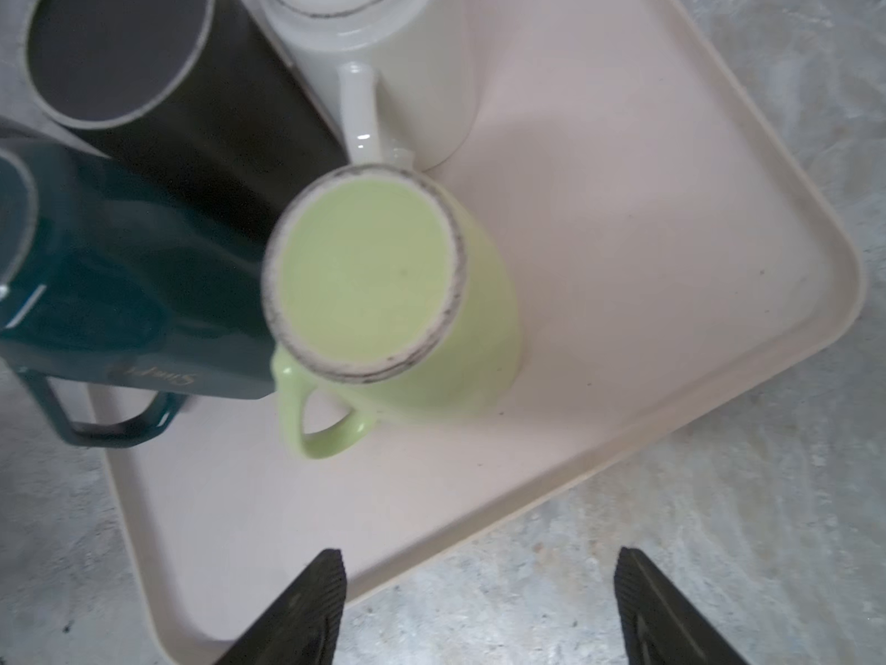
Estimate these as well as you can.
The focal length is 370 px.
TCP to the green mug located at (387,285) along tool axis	3.5 cm
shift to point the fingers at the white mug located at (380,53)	left: 3.5 cm, then up: 12.1 cm
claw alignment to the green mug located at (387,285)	left: 2.3 cm, then up: 5.9 cm
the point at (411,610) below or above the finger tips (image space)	below
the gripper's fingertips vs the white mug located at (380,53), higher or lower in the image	lower
